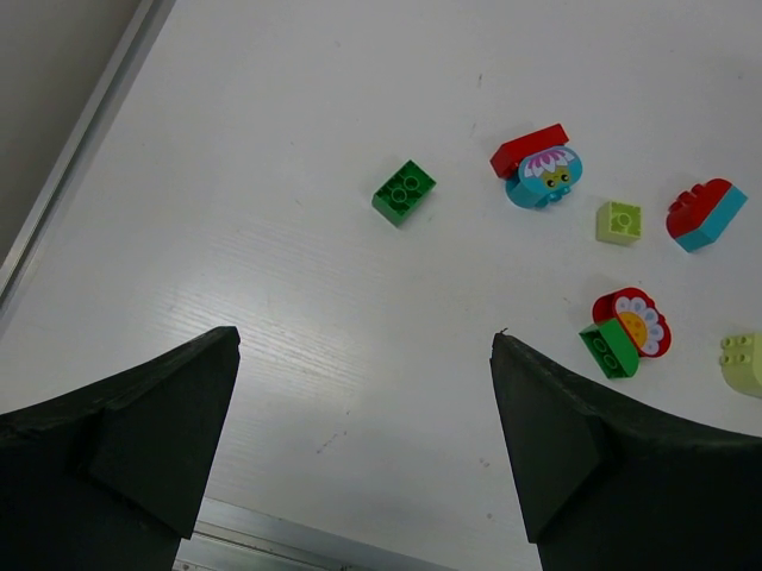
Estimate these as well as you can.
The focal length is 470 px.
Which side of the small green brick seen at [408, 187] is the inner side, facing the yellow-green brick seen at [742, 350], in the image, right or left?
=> right
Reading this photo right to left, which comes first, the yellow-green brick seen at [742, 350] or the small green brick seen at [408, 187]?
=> the yellow-green brick
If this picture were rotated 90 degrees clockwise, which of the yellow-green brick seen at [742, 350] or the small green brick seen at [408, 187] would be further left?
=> the yellow-green brick
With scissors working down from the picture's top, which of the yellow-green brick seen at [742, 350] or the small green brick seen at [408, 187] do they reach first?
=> the small green brick
